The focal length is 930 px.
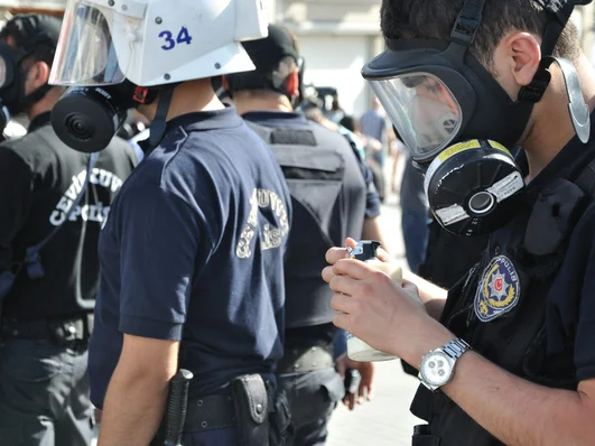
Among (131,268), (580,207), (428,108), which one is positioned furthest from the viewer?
(131,268)

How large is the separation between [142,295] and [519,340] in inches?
40.3

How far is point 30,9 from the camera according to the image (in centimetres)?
1343

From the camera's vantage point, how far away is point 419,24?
1.82m

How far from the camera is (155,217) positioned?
2338mm

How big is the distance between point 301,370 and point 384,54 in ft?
6.38

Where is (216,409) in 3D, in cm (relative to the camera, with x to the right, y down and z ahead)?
(-22, 51, 254)

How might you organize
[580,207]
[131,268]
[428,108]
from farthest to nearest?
[131,268] > [428,108] > [580,207]

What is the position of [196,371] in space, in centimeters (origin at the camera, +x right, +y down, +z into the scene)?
(-27, 40, 253)

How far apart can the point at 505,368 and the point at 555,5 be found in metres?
0.67

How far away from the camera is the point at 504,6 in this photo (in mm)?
1735

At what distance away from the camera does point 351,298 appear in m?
1.79

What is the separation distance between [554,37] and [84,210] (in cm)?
244

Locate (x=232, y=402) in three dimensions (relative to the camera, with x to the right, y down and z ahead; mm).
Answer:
(-179, 494, 2556)

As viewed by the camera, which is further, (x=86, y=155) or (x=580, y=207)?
(x=86, y=155)

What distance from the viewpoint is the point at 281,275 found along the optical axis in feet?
9.34

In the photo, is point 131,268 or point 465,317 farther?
point 131,268

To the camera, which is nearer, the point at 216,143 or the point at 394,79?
the point at 394,79

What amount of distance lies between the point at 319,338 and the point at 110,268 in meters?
1.39

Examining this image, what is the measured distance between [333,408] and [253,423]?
4.25ft

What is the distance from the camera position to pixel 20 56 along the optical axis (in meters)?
4.06

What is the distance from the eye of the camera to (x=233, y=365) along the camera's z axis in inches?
102

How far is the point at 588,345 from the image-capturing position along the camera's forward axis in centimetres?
147
